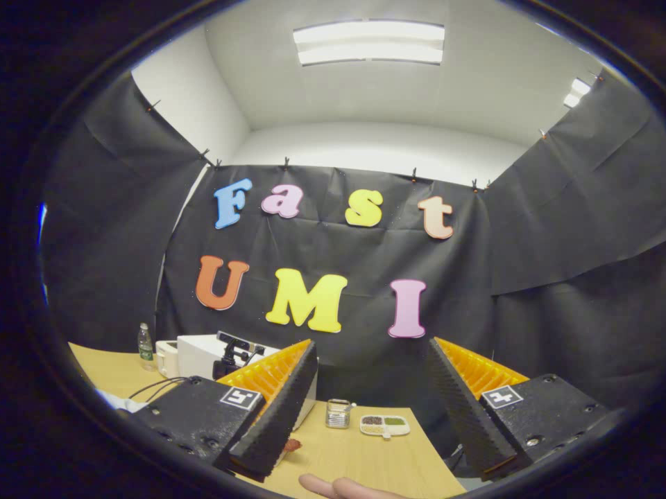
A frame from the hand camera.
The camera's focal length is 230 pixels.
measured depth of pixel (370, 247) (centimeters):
107.8
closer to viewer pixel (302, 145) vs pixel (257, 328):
pixel (257, 328)
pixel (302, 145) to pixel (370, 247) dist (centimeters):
139.5
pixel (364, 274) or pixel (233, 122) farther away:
pixel (233, 122)
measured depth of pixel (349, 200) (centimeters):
119.2
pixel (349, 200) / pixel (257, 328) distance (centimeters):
89.5
